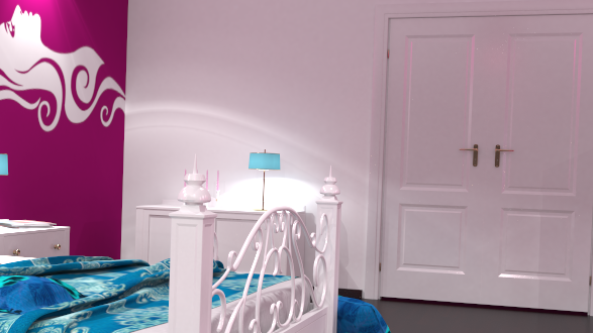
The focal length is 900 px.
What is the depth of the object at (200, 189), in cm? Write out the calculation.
Endpoints: (199, 173), (199, 210)
Actual span: about 27.0 cm
Span in pixels = 210 - 173 = 37 px
Depth = focal length * actual span / span in pixels = 900 * 27.0 / 37 = 656.8 cm
